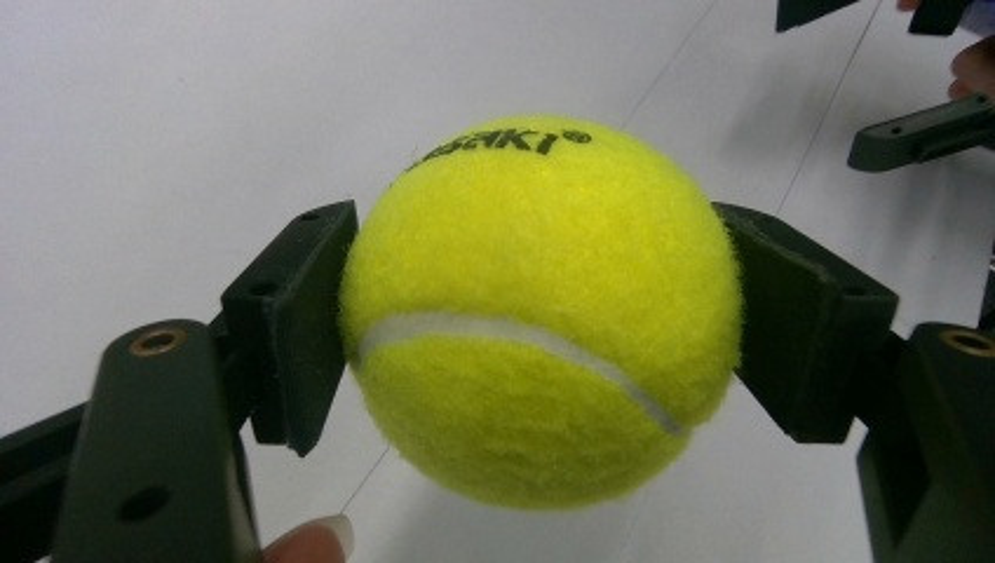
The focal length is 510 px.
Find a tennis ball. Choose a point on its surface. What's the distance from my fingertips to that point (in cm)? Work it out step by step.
Where the fingertips would meet: at (520, 259), depth ≈ 10.8 cm
Tennis ball: at (540, 285), depth ≈ 7.0 cm
Forward = object depth − fingertip depth = 7.0 − 10.8 = -3.8 cm
Right of the fingertips ≈ 0.1 cm
Down from the fingertips ≈ 0.5 cm
Total distance = √(forward² + right² + down²) = √((-3.8)² + 0.1² + 0.5²) = 3.8 cm
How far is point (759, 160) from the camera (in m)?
0.283
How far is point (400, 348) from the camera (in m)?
0.078
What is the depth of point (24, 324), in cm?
18.9
